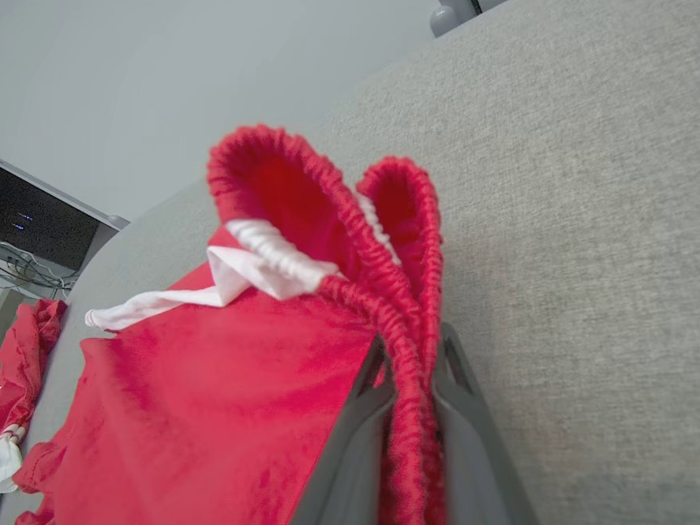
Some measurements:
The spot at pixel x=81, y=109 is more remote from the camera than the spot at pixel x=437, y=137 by 57 cm.
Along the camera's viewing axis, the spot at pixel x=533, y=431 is 10 cm out.
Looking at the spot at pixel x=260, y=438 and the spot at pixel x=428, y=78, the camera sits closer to the spot at pixel x=260, y=438.
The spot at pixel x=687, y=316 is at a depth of 9 cm.
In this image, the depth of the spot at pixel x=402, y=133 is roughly 22 cm.
